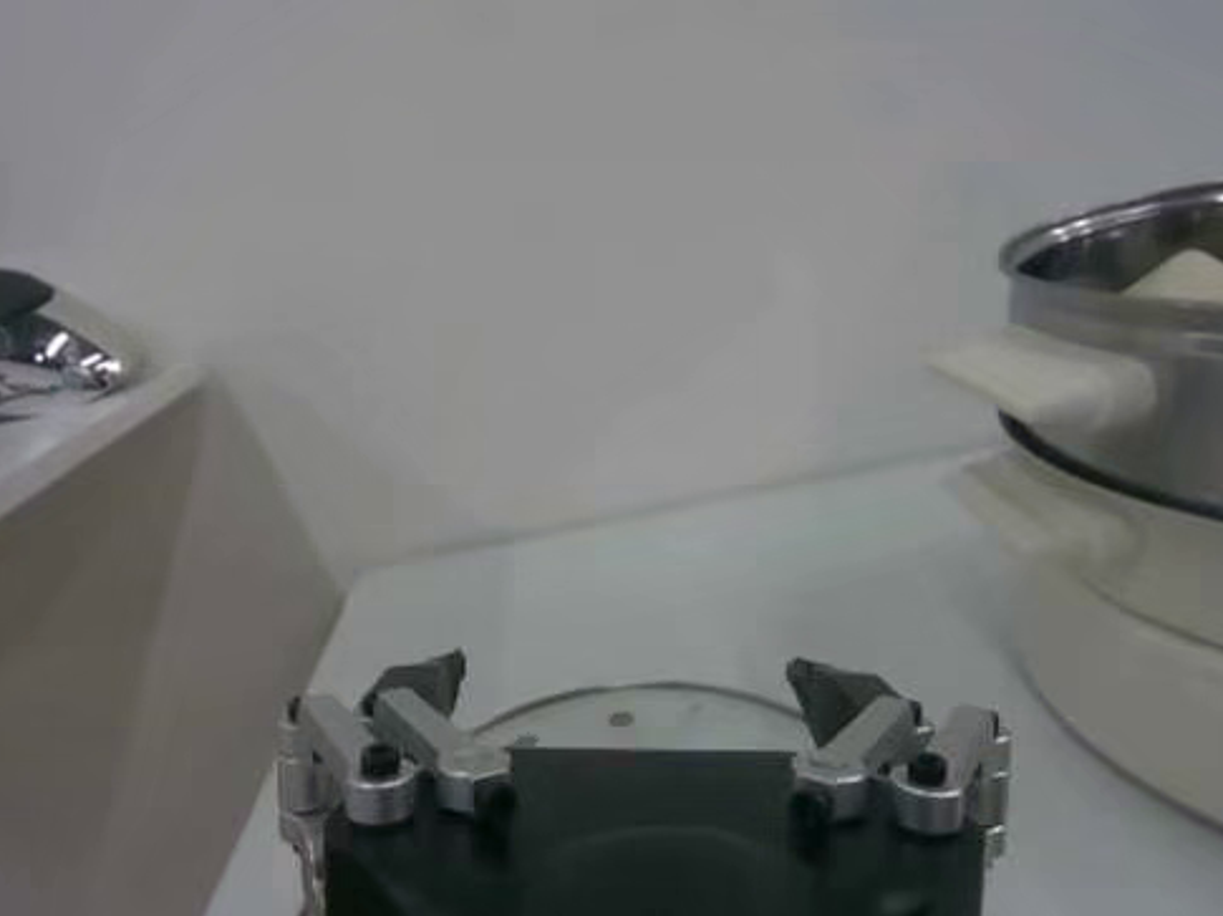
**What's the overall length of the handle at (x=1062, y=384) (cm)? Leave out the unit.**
8.1

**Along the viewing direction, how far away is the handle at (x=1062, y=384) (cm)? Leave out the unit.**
29.4

